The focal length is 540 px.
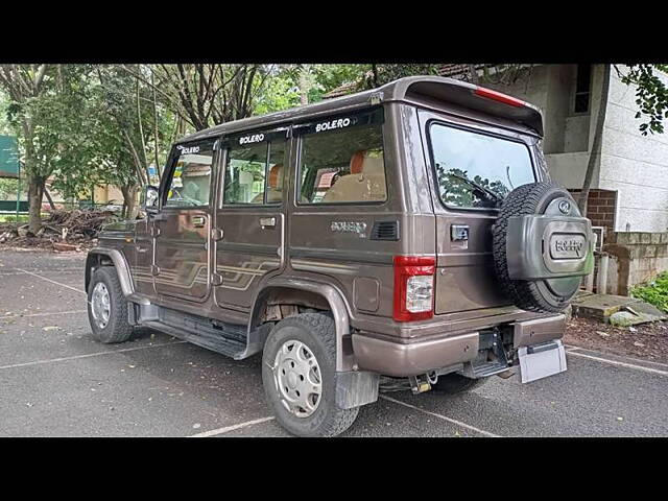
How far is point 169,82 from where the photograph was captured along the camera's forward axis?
37.5 feet

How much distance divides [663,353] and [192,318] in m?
5.17

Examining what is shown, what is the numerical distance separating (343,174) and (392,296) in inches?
37.8

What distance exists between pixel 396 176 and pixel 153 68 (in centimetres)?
1090

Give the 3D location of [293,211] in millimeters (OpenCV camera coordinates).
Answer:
(-278, -271, 3764)

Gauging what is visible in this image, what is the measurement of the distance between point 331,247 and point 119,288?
321cm

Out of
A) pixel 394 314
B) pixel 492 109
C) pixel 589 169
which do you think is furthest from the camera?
pixel 589 169

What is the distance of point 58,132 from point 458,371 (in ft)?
43.8

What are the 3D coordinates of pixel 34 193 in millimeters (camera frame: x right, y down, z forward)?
(-9321, -1773, 16938)

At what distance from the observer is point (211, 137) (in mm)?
4625

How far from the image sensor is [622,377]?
16.9ft

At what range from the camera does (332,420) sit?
3.37m

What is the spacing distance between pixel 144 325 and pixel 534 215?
3888 millimetres

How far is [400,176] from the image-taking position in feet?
10.3

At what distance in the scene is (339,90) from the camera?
41.6 feet

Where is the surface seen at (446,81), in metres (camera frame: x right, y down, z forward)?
(0.68, -1.02, 3.30)

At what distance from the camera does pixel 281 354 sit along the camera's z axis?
3727 mm

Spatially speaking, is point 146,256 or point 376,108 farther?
point 146,256

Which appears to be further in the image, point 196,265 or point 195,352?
point 195,352

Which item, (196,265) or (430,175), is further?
(196,265)

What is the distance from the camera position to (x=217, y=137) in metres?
4.55

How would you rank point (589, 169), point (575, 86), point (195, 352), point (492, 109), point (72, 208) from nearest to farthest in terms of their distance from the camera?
point (492, 109), point (195, 352), point (589, 169), point (575, 86), point (72, 208)

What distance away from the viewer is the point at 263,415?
13.1 feet
